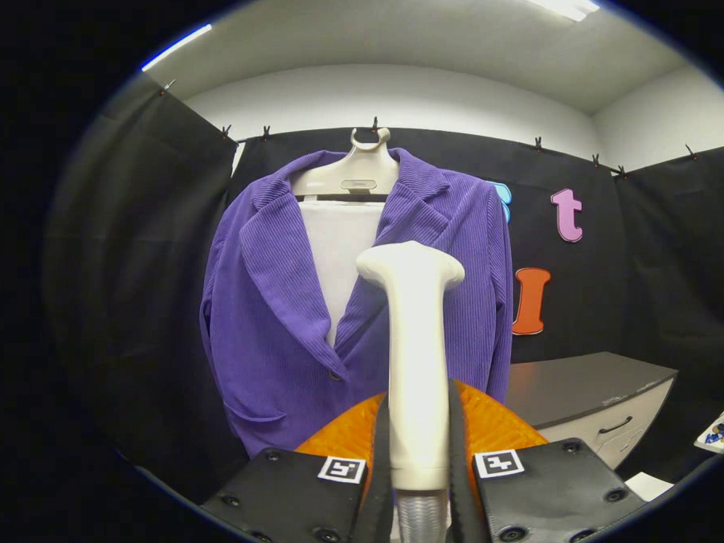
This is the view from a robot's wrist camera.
Looking from the camera, how much further away is the spot at pixel 341,126 than the spot at pixel 272,391? Round it. Spell it out. -> eighty-one centimetres
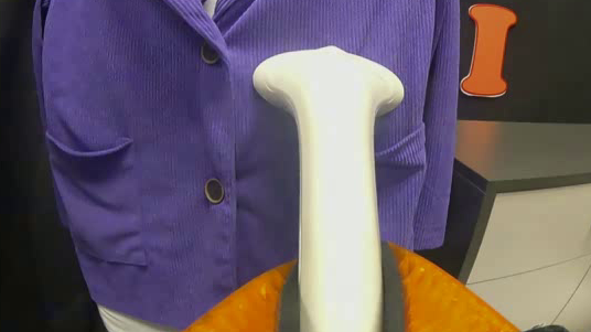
Looking from the camera, how much further away is the spot at pixel 506,302 than the spot at pixel 411,284? Round it. Spell it out. -> thirty-two centimetres
